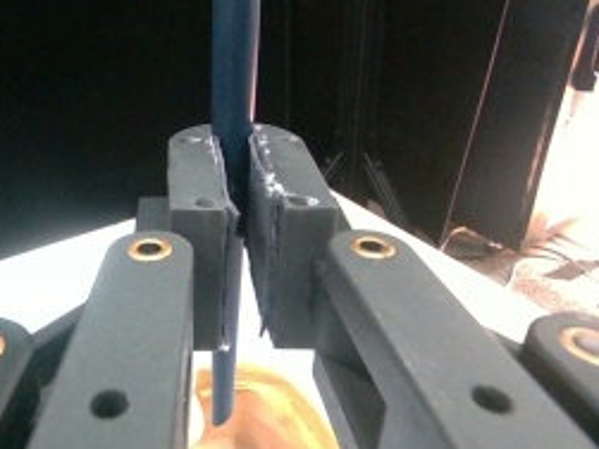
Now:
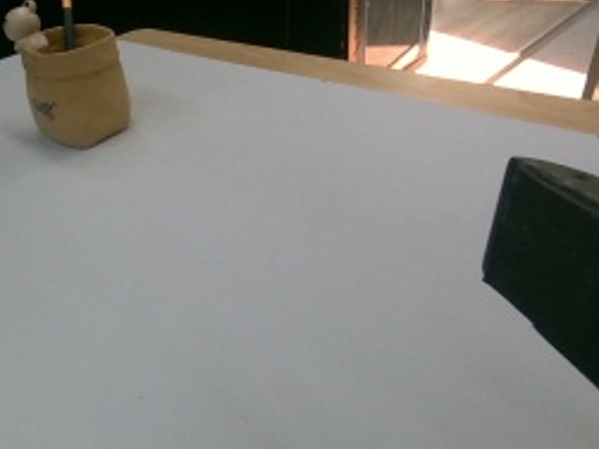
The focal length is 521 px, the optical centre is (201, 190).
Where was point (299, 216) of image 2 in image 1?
out of view
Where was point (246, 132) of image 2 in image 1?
out of view
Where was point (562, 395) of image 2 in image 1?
out of view
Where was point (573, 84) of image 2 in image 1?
out of view
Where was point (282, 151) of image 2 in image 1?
out of view
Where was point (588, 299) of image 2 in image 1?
on the gripper
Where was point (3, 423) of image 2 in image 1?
out of view
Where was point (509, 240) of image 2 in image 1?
on the gripper
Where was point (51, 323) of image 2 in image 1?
out of view
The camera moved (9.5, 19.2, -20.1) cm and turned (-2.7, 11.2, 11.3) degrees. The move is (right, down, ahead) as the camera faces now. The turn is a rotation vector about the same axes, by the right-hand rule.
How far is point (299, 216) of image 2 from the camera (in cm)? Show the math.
Same point in image 1: out of view, so can't triangulate
Estimated depth ≈ 28.9 cm
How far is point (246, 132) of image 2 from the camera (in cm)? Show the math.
Same point in image 1: out of view, so can't triangulate
Estimated depth ≈ 38.6 cm
